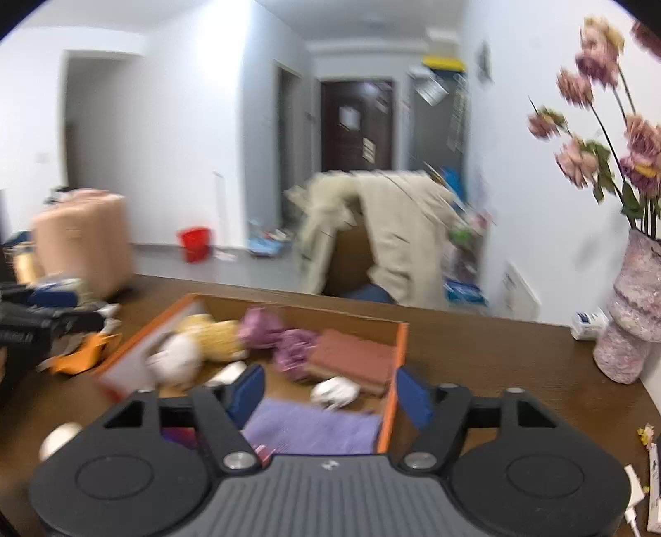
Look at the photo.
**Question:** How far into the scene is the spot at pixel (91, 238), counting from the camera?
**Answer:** Around 49 cm.

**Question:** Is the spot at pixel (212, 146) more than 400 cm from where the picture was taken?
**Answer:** No.

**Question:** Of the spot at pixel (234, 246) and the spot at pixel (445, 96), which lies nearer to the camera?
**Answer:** The spot at pixel (445, 96).

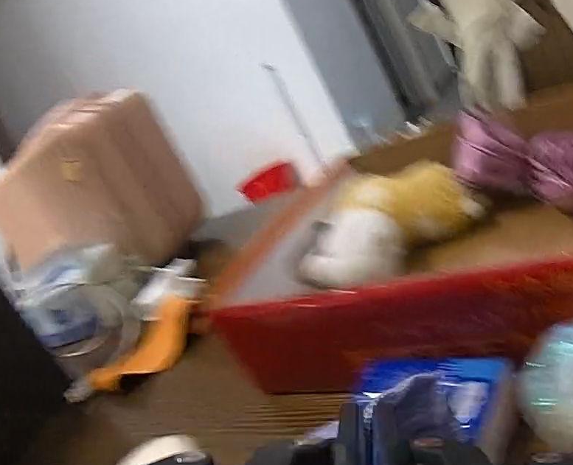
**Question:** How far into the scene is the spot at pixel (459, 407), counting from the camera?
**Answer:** Around 21 cm.

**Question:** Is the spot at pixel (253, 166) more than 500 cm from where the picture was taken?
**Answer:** No.

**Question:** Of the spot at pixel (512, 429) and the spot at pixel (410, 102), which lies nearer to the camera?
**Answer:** The spot at pixel (512, 429).

